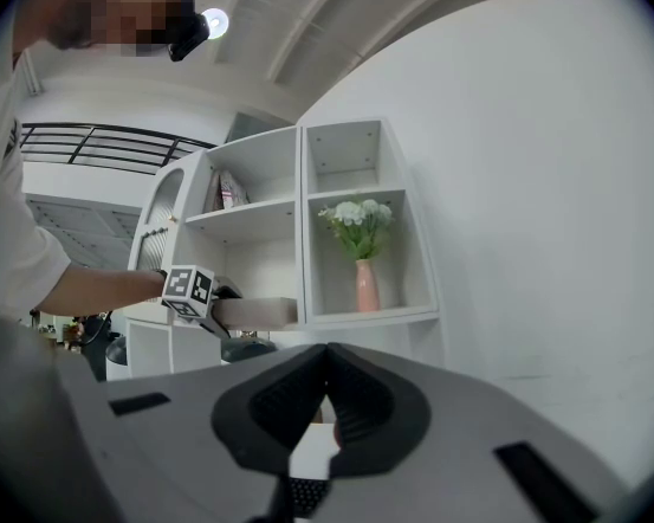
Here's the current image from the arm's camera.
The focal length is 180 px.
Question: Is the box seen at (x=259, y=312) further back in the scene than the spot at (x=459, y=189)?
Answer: No

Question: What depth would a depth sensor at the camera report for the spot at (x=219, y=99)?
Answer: 2358 mm

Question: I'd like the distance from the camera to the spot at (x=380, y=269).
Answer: 578 mm

